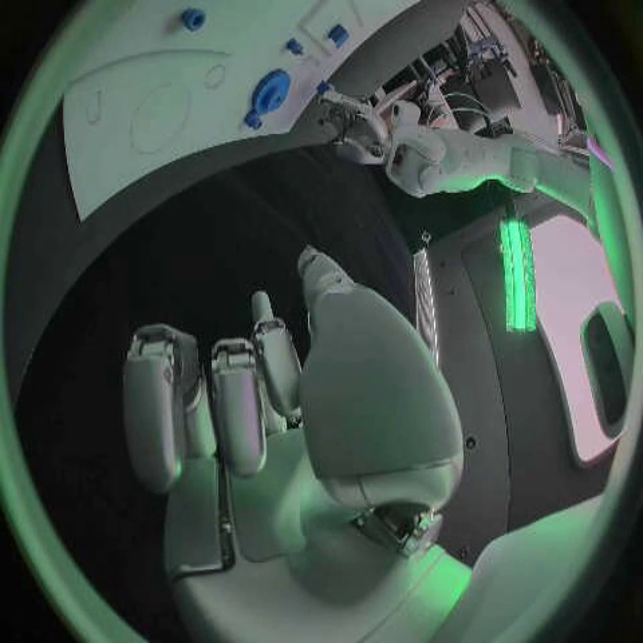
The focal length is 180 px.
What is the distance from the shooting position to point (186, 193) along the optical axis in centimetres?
20.8

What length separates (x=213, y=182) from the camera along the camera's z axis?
0.800ft
